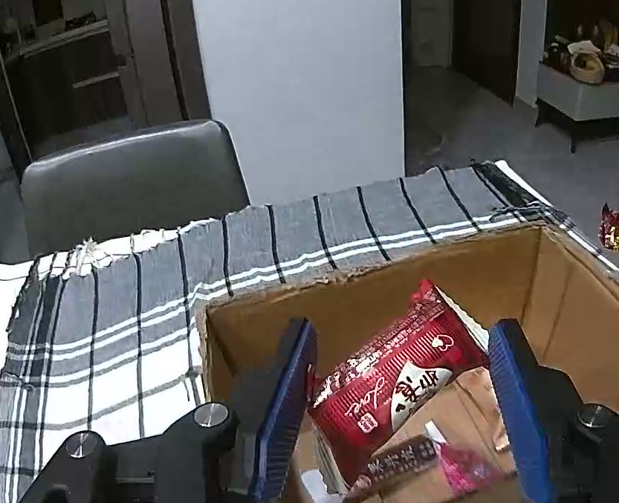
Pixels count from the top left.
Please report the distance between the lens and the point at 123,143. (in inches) 25.0 in
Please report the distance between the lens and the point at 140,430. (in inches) 14.7 in
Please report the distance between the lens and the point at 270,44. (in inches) 47.5 in
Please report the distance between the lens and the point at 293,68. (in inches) 49.7 in
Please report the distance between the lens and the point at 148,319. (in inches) 19.0 in
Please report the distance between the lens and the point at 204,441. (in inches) 3.1 in
